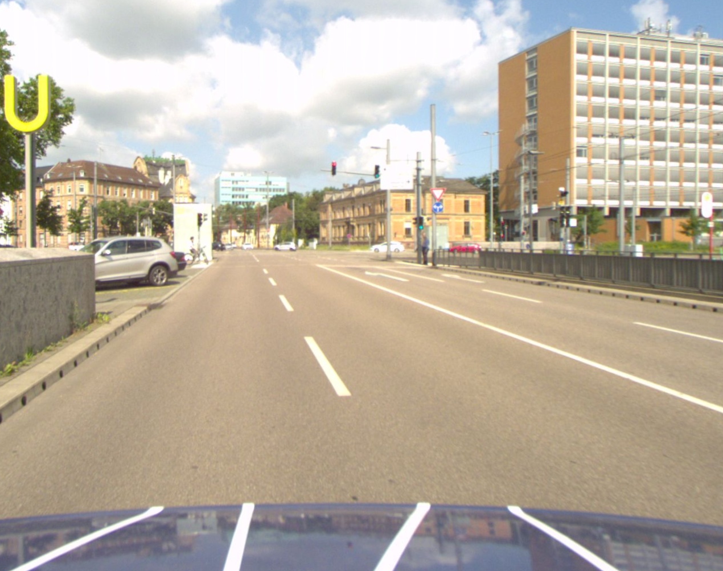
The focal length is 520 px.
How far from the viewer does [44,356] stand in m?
6.23

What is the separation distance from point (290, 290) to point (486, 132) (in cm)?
5528

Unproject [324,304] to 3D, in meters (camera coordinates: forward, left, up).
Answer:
(12.86, 1.04, -0.45)

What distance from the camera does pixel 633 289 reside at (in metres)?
16.2

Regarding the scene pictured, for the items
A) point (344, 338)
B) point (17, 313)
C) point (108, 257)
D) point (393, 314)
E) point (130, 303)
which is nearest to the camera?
point (17, 313)

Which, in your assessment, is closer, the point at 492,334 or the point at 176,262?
the point at 492,334

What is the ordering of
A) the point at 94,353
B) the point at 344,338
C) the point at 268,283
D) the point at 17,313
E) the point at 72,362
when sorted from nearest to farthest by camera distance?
1. the point at 17,313
2. the point at 72,362
3. the point at 94,353
4. the point at 344,338
5. the point at 268,283

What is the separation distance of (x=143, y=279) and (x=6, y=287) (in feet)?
34.8

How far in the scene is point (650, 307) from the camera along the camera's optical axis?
14.4 meters

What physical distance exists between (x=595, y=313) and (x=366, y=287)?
20.8 feet

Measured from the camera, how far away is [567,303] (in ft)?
47.5

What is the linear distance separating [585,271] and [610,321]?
6863 mm

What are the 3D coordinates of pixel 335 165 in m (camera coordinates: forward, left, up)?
(31.86, 1.90, 7.39)

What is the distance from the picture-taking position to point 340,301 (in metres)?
13.3

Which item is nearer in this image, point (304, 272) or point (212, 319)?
point (212, 319)

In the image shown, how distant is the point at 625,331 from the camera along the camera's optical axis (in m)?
10.4

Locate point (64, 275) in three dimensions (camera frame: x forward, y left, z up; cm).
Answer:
(696, 444, 13)

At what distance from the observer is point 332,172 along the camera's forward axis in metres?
32.1

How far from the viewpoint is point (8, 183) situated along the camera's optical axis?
3161 cm

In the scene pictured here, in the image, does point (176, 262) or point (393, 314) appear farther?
point (176, 262)

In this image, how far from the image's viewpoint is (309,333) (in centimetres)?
903

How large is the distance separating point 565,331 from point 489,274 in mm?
13836

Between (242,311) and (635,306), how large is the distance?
9.59m
